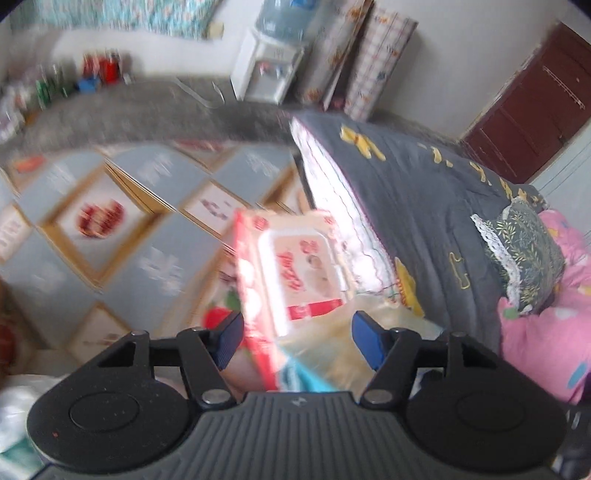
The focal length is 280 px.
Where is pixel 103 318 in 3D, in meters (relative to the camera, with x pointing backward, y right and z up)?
(-0.215, -0.187, -0.063)

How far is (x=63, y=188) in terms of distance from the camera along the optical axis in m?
0.255

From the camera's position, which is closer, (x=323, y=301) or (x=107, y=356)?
(x=107, y=356)

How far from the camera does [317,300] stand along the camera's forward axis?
251 mm

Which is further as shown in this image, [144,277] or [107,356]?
[144,277]

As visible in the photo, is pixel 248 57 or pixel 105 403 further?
pixel 248 57

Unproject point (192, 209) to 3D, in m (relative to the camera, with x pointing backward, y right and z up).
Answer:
(-0.312, -0.124, 0.052)

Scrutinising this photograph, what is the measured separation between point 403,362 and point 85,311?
0.902 feet

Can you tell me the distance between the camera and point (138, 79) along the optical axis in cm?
110.7

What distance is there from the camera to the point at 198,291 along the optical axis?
10.53 inches

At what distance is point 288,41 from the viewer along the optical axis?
3.477 ft

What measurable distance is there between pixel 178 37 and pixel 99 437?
1.645m

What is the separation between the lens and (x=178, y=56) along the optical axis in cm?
113.5

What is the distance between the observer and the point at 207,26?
1.022 m

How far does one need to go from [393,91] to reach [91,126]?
187.2 cm

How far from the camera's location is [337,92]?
1.489 metres

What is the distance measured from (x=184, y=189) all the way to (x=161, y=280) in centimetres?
12.5

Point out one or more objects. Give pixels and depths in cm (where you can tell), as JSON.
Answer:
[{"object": "patterned cushion", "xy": [525, 259], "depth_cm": 39.7}, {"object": "dark grey blanket", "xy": [425, 207], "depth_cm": 40.7}, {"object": "translucent cream pack", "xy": [332, 355]}, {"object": "water dispenser", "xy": [270, 70]}, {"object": "pink quilt", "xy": [547, 332]}, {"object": "patterned floor mat", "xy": [111, 229], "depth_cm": 26.0}]
